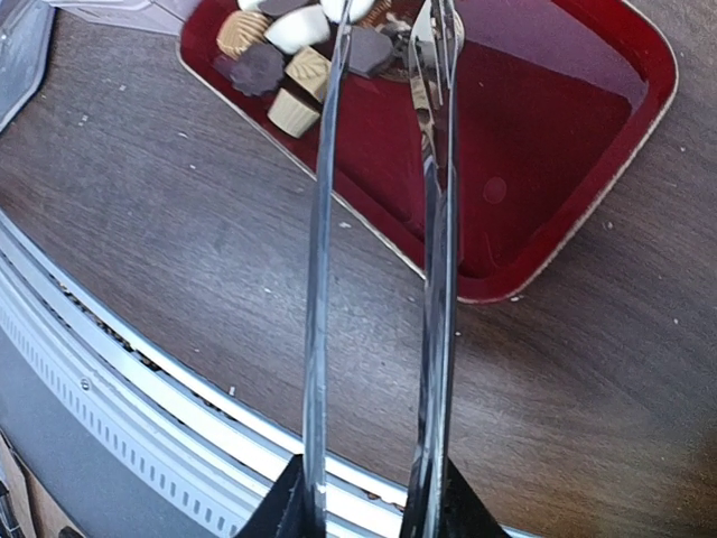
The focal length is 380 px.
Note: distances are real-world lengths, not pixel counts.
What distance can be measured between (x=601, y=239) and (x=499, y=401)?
0.09 meters

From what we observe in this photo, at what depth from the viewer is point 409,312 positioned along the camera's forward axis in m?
0.18

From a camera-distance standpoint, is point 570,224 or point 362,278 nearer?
point 570,224

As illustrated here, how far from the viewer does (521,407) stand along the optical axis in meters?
0.17

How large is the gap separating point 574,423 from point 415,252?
0.12 meters

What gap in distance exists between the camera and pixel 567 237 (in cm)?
13.9

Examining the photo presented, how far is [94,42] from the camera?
0.23 meters

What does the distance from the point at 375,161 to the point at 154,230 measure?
0.15m

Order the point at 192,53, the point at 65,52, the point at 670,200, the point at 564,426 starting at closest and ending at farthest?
the point at 670,200, the point at 564,426, the point at 192,53, the point at 65,52

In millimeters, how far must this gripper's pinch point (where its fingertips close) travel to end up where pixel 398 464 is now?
110

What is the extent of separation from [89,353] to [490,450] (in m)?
0.30

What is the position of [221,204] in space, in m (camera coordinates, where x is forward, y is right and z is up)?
(0.203, -0.081, 0.035)

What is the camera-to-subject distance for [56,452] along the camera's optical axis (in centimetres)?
28.1

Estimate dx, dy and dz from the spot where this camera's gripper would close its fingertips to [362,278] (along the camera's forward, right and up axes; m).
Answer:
(0.092, -0.002, 0.049)

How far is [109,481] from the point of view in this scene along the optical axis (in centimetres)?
25.6

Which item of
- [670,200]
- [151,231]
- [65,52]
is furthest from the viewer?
[65,52]

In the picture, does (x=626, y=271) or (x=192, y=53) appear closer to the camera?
(x=626, y=271)

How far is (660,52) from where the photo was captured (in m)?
0.12

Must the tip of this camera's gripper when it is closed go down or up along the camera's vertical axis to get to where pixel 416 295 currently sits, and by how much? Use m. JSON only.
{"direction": "up", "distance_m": 0.041}

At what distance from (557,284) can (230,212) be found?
0.17 meters

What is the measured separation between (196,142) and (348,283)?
0.12 meters

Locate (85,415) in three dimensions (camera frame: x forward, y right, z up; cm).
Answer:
(25.4, -24.5, -13.1)

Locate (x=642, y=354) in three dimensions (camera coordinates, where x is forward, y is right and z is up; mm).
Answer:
(150, 138, -44)

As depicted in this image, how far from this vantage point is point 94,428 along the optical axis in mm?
253

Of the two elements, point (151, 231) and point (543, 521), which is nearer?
point (543, 521)

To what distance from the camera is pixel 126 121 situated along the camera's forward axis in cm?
22.2

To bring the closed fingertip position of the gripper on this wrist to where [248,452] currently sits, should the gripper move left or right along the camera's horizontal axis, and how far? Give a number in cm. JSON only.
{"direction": "left", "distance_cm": 7.4}
